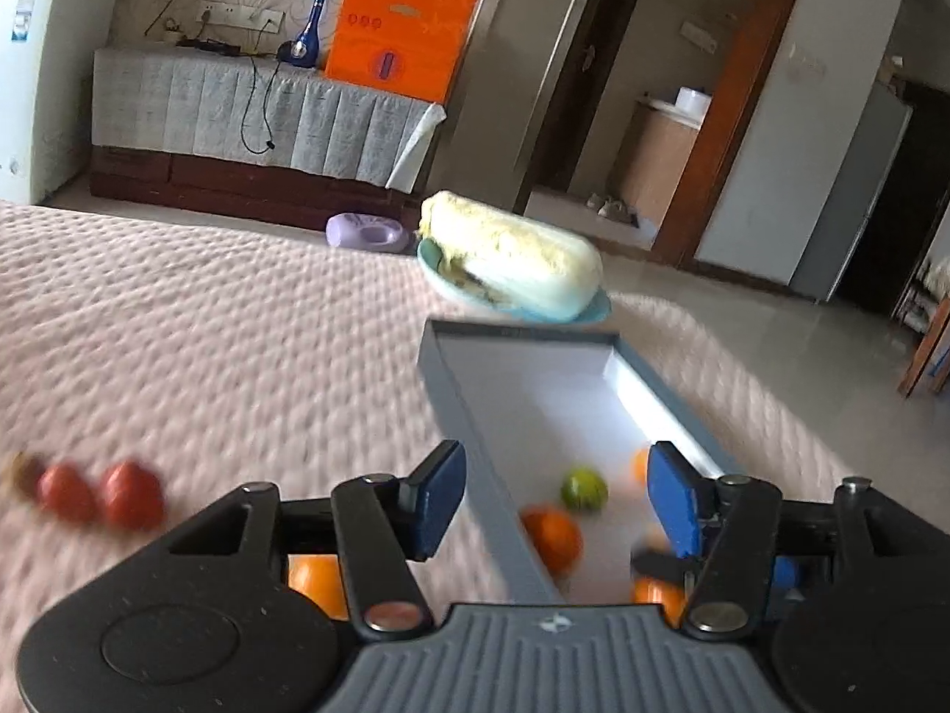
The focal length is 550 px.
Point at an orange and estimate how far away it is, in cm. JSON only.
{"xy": [552, 529], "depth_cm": 25.4}
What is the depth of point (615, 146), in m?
3.663
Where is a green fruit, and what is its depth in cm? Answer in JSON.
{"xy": [585, 492], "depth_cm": 30.9}
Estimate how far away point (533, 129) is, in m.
2.201
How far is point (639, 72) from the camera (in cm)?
343.2
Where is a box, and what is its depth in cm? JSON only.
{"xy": [401, 30], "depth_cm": 147.2}
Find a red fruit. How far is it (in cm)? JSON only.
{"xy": [131, 492], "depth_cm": 18.4}
